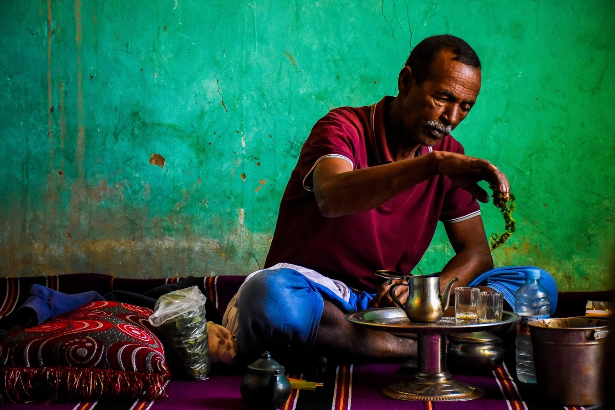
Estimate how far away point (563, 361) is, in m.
2.086
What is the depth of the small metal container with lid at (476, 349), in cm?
259.8
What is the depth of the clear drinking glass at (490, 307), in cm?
239.5
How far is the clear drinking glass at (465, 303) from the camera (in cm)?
239.6
